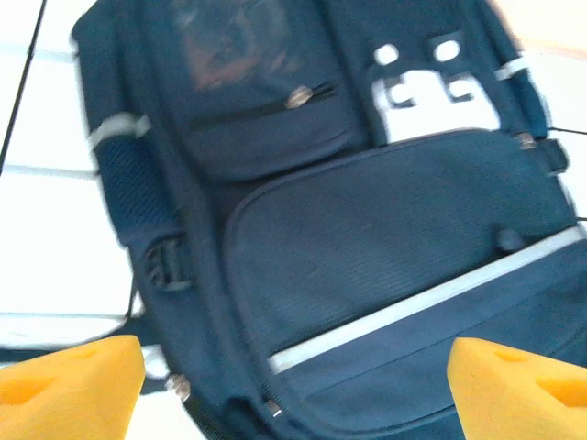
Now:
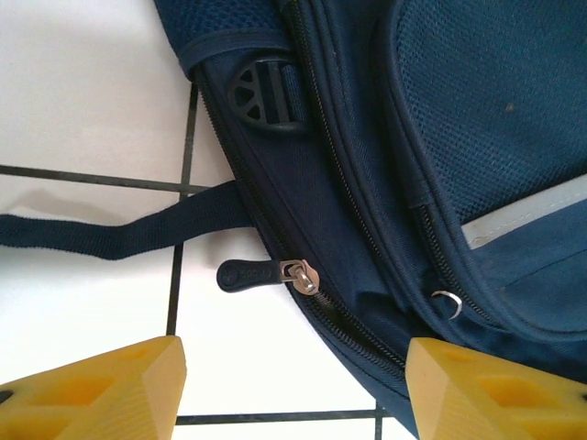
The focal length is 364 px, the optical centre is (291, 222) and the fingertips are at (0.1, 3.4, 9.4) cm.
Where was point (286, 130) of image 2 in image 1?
[175, 289]
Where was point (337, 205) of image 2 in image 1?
[210, 333]
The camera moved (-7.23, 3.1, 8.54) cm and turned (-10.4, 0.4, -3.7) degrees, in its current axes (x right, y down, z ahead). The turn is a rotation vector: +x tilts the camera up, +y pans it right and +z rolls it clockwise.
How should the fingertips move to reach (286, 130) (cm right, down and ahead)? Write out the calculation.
Match in image 1: (175, 289)
Lens distortion: small
Corrected for the turn = (175, 289) rotated by (10.4, -0.4, 3.7) degrees = (172, 215)
Shift in x = 172 - 286 = -114 px
Pixels from centre = 172 - 291 = -119 px
Depth = (focal length × move right - pixels from centre × move ahead) / shift = (364 × (-7.23) - (-119) × 8.54) / (-114) = (-2631.72 - (-1016.26)) / (-114) = -1615.46 / (-114) = 14.2 cm
Right of the camera = (x - centre x) × depth / focal length = (286 - 291) × 14.2 / 364 = -0.2 cm
Down from the camera = (y - centre y) × depth / focal length = (130 - 222) × 14.2 / 364 = -3.6 cm
Offset = (right, down, depth) - fingertips = (-0.2, -3.6, 14.2) - (0.1, 3.4, 9.4) = (-0.3, -7.0, 4.8) cm
Is that point where the fingertips would close? no
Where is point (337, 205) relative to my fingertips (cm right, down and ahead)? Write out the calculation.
Match in image 1: (210, 333)
Lens distortion: small
Corrected for the turn = (210, 333) rotated by (10.4, -0.4, 3.7) degrees = (206, 259)
Shift in x = 206 - 337 = -131 px
Pixels from centre = 206 - 291 = -85 px
Depth = (focal length × move right - pixels from centre × move ahead) / shift = (364 × (-7.23) - (-85) × 8.54) / (-131) = (-2631.72 - (-725.9)) / (-131) = -1905.82 / (-131) = 14.5 cm
Right of the camera = (x - centre x) × depth / focal length = (337 - 291) × 14.5 / 364 = 1.8 cm
Down from the camera = (y - centre y) × depth / focal length = (205 - 222) × 14.5 / 364 = -0.7 cm
Offset = (right, down, depth) - fingertips = (1.8, -0.7, 14.5) - (0.1, 3.4, 9.4) = (1.7, -4.1, 5.1) cm
Is that point where the fingertips would close? no
